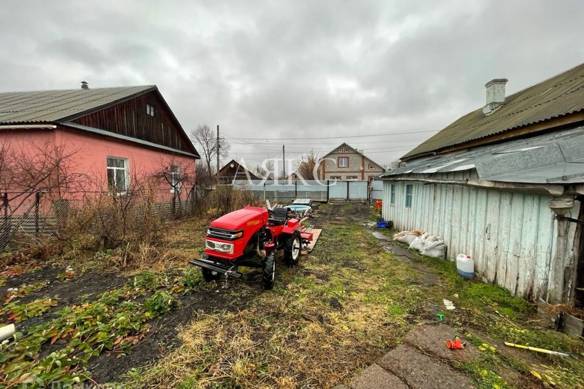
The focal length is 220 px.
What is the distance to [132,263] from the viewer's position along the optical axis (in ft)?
14.4

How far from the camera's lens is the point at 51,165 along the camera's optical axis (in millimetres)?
5852

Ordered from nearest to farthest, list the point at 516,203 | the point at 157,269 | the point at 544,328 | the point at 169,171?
the point at 544,328 → the point at 516,203 → the point at 157,269 → the point at 169,171

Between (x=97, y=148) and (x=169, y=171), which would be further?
(x=169, y=171)

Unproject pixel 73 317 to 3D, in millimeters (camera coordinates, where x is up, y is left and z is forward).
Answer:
(-1459, 2590, 2623)

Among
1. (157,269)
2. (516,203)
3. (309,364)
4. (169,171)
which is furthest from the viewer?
(169,171)

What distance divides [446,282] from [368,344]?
2424 millimetres

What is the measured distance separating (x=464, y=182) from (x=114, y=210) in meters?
7.28

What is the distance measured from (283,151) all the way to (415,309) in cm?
3109

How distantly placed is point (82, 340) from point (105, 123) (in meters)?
8.12

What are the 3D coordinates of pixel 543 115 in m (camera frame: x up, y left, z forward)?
(1.74, -5.56, 4.90)

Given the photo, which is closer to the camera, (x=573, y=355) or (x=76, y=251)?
(x=573, y=355)

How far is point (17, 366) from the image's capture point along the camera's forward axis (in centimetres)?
190

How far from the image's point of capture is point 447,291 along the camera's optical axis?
354 centimetres

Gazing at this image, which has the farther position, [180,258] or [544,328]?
[180,258]

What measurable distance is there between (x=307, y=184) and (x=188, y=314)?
47.7ft

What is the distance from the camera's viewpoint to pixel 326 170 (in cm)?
3072

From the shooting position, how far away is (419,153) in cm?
1052

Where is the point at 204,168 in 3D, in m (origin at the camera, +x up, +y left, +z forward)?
(1.50, 4.94, 12.52)

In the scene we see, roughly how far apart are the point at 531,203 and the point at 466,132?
6.49 metres

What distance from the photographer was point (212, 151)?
2952 cm

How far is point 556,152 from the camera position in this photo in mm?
2963

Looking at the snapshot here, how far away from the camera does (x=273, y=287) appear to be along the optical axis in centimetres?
355
